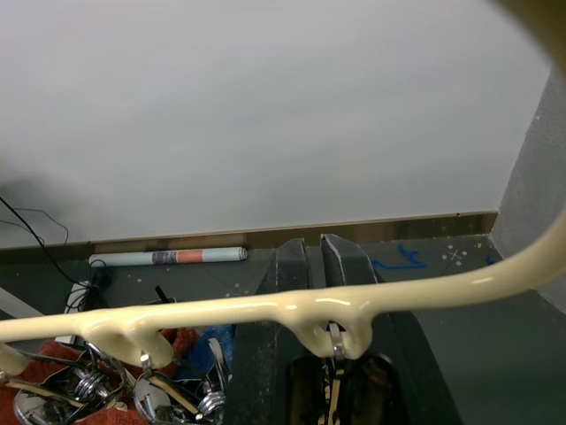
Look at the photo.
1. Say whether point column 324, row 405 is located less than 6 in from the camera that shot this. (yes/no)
yes
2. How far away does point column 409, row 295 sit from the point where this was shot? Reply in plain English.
Looks like 2.5 in.
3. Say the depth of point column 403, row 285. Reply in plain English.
Depth: 2.5 in.
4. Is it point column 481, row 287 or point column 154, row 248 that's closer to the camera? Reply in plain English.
Closer: point column 481, row 287
